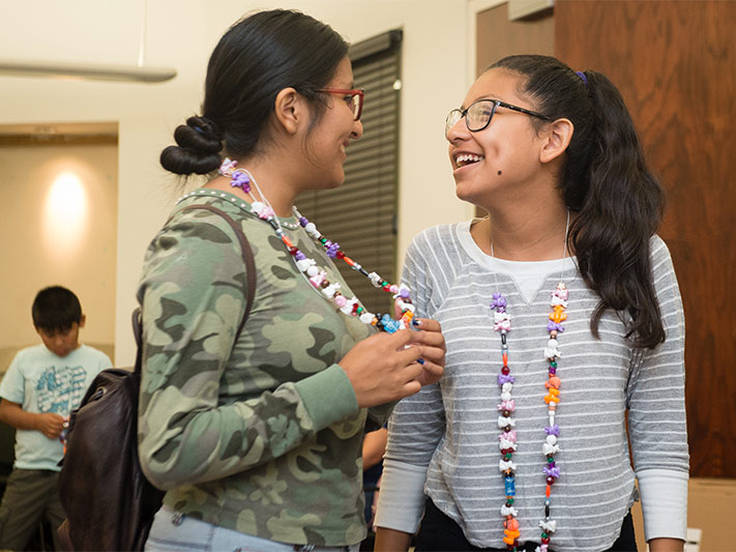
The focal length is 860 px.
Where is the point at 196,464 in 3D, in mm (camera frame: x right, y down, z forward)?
(-226, 248, 1131)

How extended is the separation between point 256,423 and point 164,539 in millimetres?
265

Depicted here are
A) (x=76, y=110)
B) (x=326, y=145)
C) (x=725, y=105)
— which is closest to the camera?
(x=326, y=145)

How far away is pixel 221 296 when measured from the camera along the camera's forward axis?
118cm

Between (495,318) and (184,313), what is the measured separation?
66cm

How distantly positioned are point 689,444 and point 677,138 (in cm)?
100

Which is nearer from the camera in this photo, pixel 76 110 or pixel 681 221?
pixel 681 221

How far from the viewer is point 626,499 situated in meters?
1.57

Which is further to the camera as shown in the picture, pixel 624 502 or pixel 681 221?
pixel 681 221

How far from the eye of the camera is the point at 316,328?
1258 mm

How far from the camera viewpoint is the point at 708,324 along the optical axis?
9.10ft

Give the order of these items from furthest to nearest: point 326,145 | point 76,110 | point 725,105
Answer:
point 76,110 → point 725,105 → point 326,145

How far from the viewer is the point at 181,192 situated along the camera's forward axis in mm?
1650

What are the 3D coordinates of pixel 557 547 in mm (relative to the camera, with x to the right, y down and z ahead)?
(334, 478, 1501)

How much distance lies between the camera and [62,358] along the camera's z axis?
4.62 metres

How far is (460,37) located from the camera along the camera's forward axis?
419 centimetres

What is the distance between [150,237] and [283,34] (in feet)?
15.4

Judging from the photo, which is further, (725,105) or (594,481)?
(725,105)

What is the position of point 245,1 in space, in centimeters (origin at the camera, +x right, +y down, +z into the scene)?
(-81, -181, 565)

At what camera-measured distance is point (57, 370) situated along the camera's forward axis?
4588mm

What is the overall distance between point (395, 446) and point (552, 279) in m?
0.45

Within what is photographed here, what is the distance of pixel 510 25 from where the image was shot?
3.88 meters

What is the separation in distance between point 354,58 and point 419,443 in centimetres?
352
